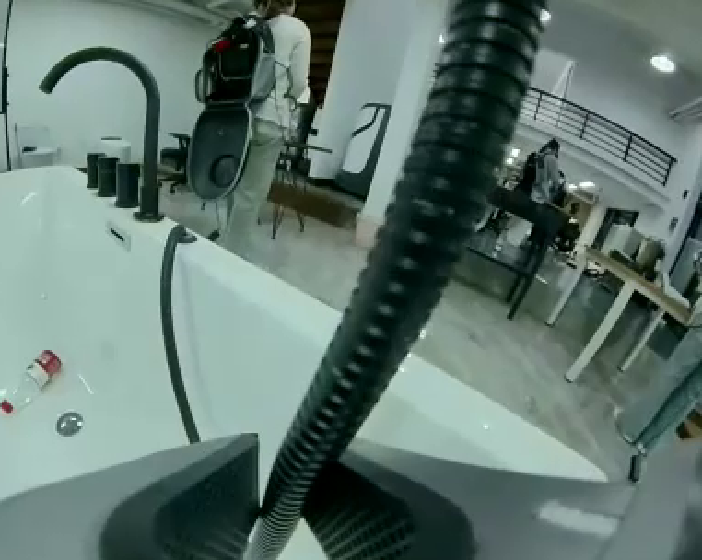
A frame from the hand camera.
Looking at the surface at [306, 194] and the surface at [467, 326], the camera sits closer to the surface at [467, 326].
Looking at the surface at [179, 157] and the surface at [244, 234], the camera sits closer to the surface at [244, 234].
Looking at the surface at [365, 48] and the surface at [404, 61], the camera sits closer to the surface at [404, 61].
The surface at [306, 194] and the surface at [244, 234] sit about 1.8 m from each other.
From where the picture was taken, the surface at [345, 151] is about 3.3 m away.
